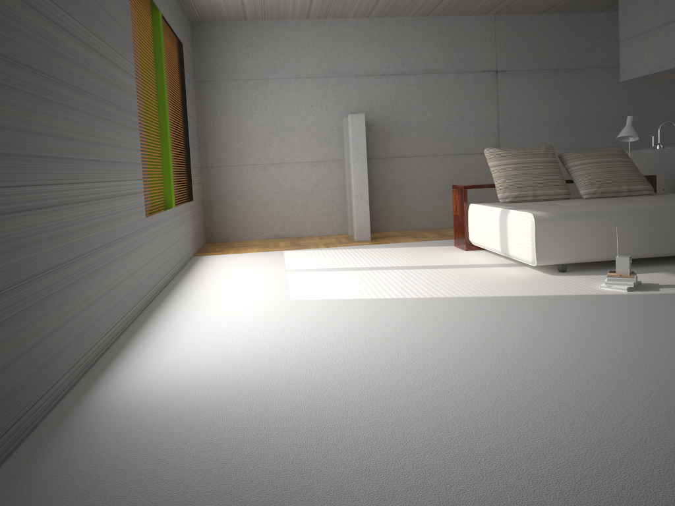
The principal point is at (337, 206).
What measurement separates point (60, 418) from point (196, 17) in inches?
261

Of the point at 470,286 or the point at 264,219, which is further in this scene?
the point at 264,219

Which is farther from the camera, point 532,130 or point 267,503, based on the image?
point 532,130

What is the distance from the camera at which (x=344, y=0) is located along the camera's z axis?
24.9 feet

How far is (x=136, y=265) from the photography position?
4.15 m

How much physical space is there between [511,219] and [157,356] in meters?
3.29

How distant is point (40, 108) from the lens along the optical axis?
255 centimetres

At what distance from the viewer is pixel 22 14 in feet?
7.92

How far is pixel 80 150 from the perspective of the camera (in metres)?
3.05

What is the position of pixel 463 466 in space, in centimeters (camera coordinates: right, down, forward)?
(40, 83, 186)

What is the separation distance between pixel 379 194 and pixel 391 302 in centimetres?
461

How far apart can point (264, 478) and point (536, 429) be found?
3.20 feet

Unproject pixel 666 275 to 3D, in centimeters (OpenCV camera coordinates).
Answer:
(258, 54, 457)

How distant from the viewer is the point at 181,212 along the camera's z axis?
6317mm

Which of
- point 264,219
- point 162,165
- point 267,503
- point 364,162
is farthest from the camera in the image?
point 264,219

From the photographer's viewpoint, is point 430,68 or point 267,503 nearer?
point 267,503

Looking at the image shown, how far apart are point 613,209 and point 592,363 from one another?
2.53 m

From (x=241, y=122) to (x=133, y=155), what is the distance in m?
4.21

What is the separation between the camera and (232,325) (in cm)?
373

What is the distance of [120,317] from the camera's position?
143 inches

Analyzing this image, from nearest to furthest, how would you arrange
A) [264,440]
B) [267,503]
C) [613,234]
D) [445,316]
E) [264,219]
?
[267,503] → [264,440] → [445,316] → [613,234] → [264,219]

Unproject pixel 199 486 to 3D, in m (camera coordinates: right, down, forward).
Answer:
(-0.43, 0.87, 1.82)

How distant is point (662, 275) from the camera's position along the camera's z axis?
458 cm
